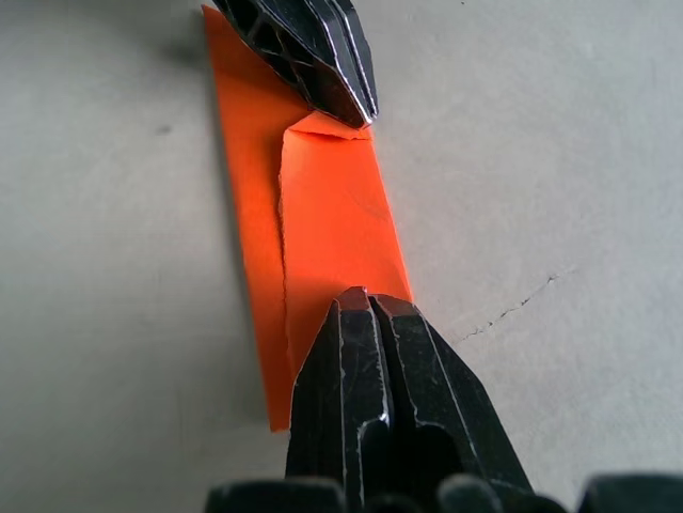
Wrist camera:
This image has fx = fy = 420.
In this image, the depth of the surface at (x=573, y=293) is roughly 11.0 centimetres.
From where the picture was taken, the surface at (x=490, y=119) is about 13.1 centimetres away.
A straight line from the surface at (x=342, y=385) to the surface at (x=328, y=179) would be 6.9 centimetres long.
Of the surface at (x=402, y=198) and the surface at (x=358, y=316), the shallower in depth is the surface at (x=358, y=316).
